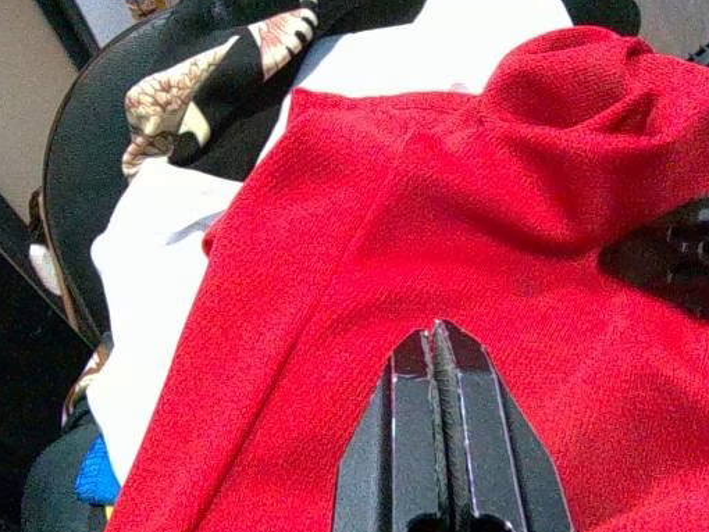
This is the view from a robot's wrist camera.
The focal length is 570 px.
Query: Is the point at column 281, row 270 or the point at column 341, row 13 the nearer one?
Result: point at column 281, row 270
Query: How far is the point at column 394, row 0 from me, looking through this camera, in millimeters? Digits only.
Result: 288
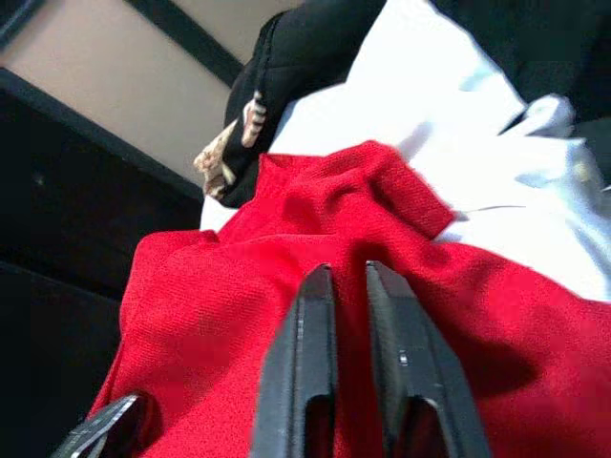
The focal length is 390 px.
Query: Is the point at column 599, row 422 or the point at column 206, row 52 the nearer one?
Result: point at column 599, row 422
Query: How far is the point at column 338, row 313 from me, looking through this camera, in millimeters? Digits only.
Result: 99
